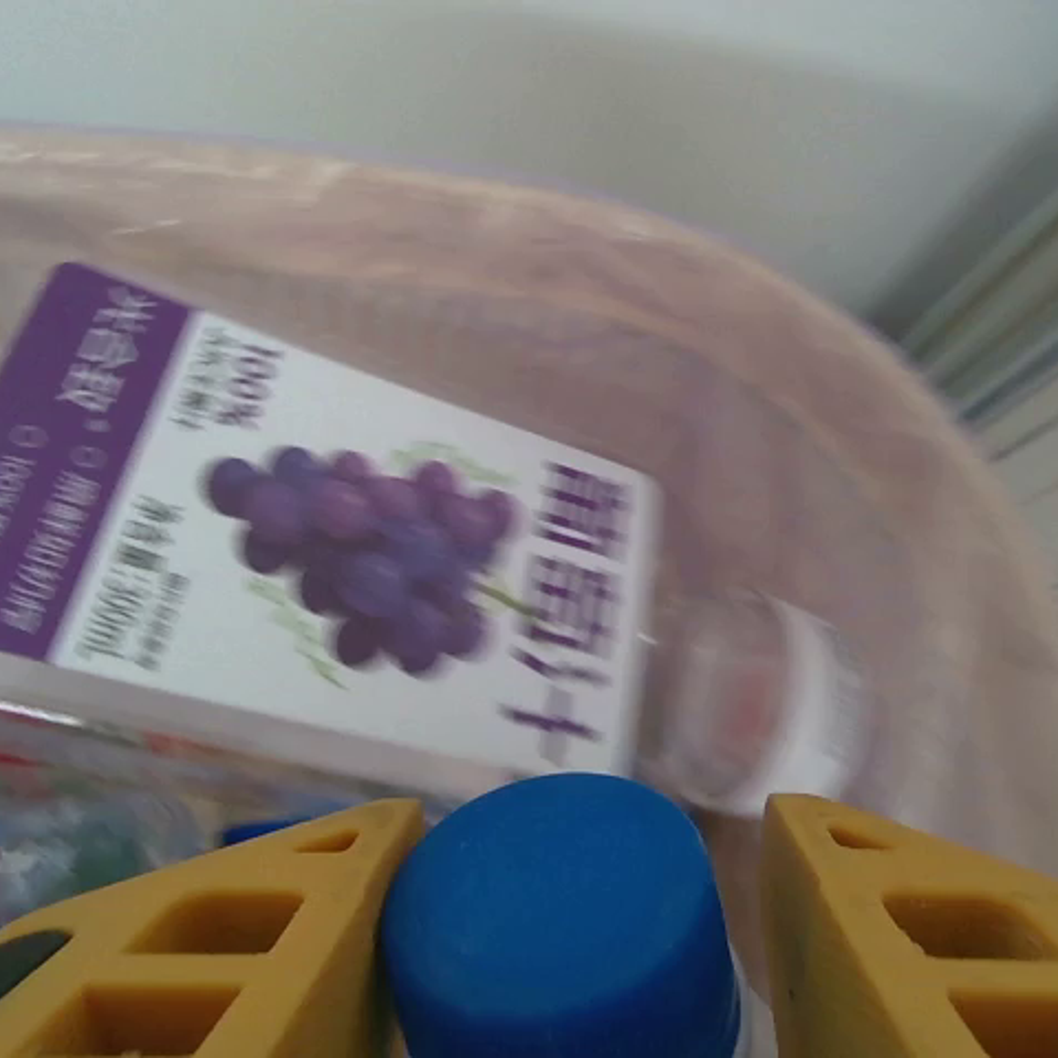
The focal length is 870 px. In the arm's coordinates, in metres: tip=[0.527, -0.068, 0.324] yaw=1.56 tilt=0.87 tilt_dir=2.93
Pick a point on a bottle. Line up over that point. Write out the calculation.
Bottle: at (560, 926)
Going straight down, the gripper lands at: (594, 836)
Gap right in the picture ≈ -0.007 m
Gap up in the picture ≈ -0.008 m
Picture right, in the arm's axes = (cos(yaw), sin(yaw)) = (cos(1.56), sin(1.56)) = (0.011, 1.000)
Picture up, in the arm's axes = (-sin(yaw), cos(yaw)) = (-1.000, 0.011)
Move = gap right × picture right + gap up × picture up = -0.007 × (0.011, 1.000) + (-0.008) × (-1.000, 0.011) = (0.008, -0.007) m
Target = tip + move = (0.527, -0.068) + (0.008, -0.007) = (0.535, -0.075) m
Distance to move = √(0.008² + (-0.007)²) = 0.011 m
Already lined up (within 0.02 m)? 0.011 < 0.02, so yes
